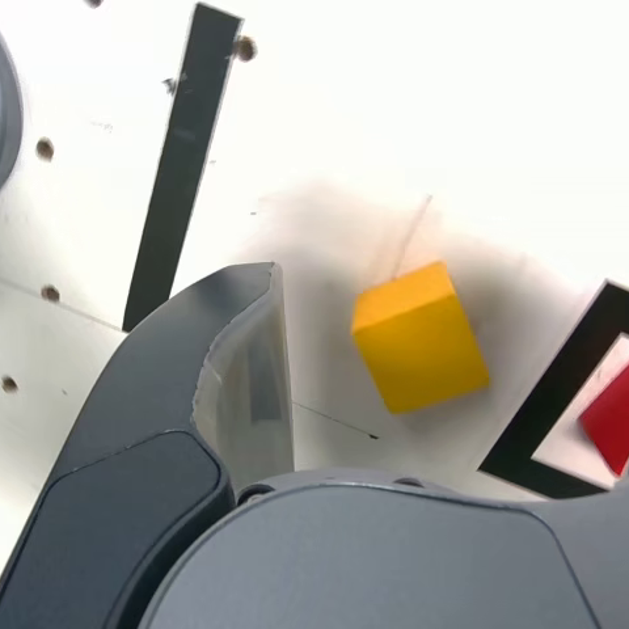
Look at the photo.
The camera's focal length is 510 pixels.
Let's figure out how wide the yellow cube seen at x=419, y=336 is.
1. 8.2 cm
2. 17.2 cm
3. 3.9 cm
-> 3
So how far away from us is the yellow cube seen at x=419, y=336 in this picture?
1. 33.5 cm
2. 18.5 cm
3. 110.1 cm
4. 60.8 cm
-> 2
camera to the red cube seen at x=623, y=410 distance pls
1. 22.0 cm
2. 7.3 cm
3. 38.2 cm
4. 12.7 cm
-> 1
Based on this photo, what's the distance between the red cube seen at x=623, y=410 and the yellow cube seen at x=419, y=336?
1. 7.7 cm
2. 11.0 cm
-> 2
